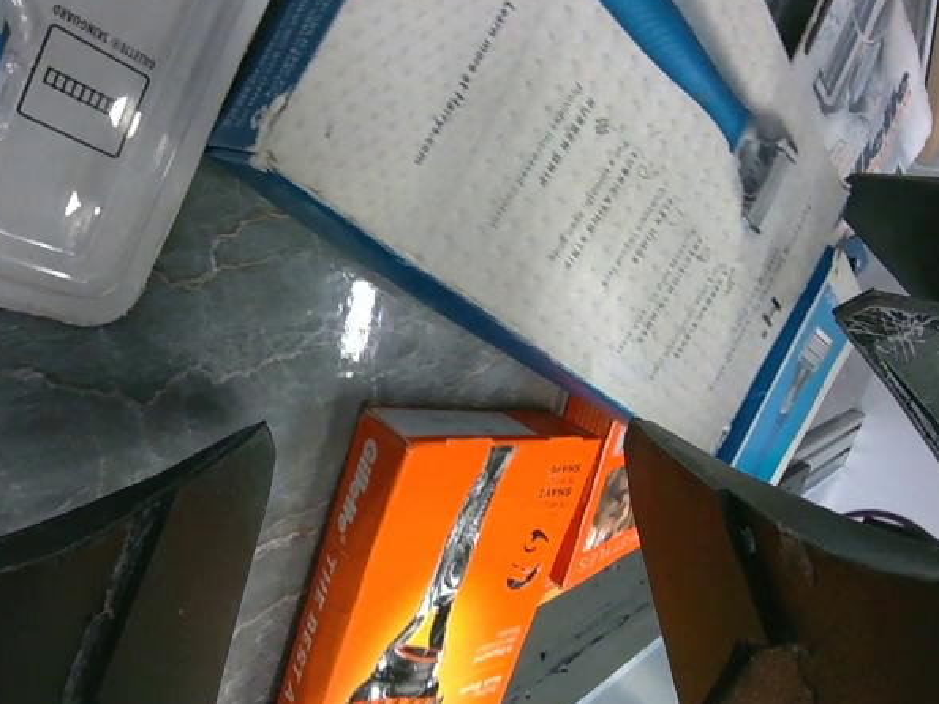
Is the statement 'the Gillette blister pack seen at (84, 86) is to the left of the gripper, as the camera sees it' true or false?
A: true
B: false
A: true
Seen from the wrist camera, if the gripper carried a box over to the Gillette blister pack, which way would the gripper move, left or right?
A: right
B: left
B: left
